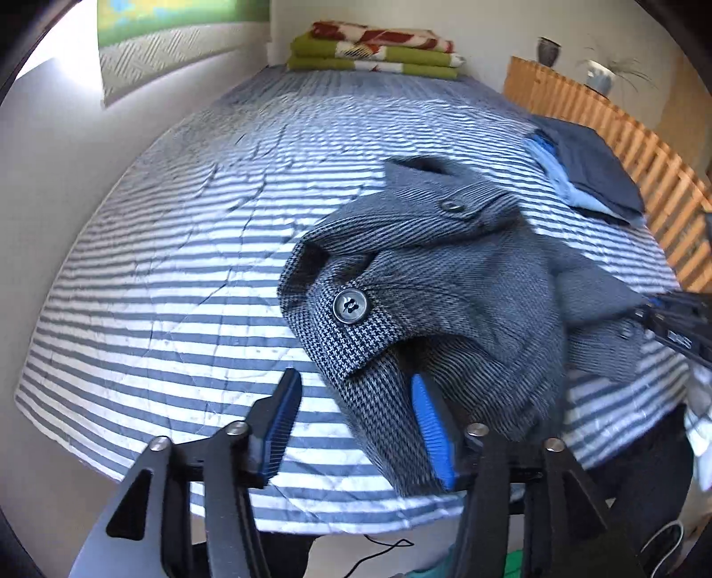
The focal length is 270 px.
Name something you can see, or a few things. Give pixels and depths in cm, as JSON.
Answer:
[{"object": "bedspread", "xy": [186, 266], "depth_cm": 29.9}]

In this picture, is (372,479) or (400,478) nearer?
(400,478)

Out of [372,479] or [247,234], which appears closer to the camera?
[372,479]

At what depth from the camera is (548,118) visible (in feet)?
1.485

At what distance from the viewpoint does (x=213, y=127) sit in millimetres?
576

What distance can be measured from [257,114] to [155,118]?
332 millimetres

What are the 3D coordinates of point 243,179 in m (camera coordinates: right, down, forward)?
(-0.195, -0.204, 0.404)

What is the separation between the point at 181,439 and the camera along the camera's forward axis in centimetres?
18.7

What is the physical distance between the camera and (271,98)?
710 mm

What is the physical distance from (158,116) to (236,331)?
79.8 centimetres

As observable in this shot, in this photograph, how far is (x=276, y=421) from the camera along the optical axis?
3.03 inches

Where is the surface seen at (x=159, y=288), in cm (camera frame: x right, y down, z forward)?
(-24.9, -1.4, 27.9)

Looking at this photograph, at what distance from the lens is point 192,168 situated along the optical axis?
440mm

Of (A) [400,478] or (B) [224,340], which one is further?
(B) [224,340]

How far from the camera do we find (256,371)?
233mm

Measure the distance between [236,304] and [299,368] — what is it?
10.1 centimetres

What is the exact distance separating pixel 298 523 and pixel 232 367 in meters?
0.152

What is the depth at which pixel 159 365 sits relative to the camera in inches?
8.91
